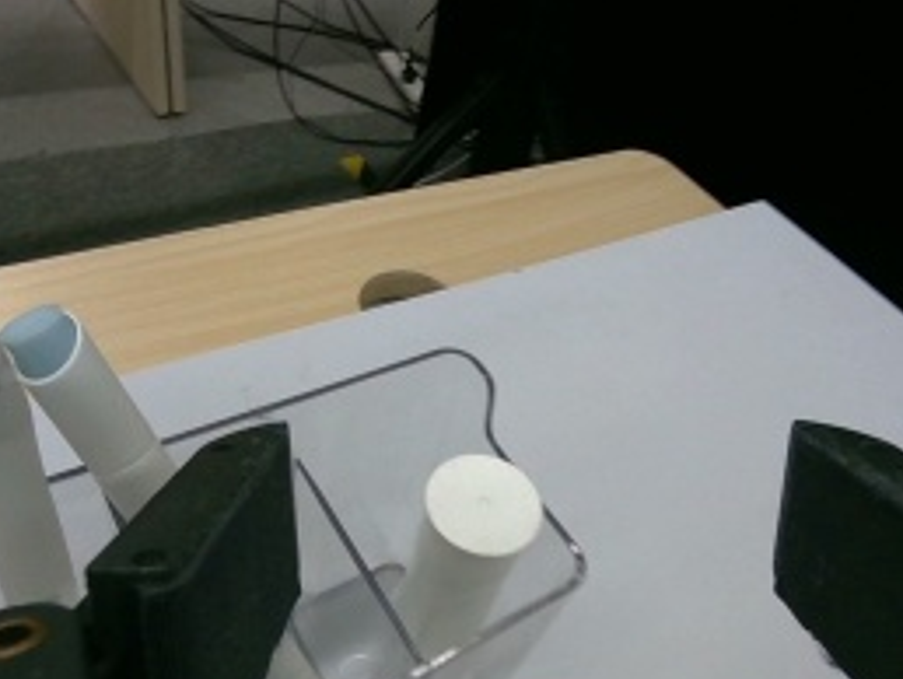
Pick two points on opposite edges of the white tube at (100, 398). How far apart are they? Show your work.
Actual span ≈ 1.2 cm
Edges: (61, 426), (122, 384)
Apparent span = √((122 − 61)² + (426 − 384)²) = 74 px
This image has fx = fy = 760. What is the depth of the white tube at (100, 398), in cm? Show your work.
Depth = focal length × actual span / apparent span = 760 × 1.2 / 74 = 12.3 cm
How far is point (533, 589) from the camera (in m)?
0.172
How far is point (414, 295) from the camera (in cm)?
38.1
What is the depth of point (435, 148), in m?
1.298
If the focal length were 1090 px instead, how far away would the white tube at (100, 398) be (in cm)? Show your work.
Depth = focal length × actual span / apparent span = 1090 × 1.2 / 74 = 17.7 cm
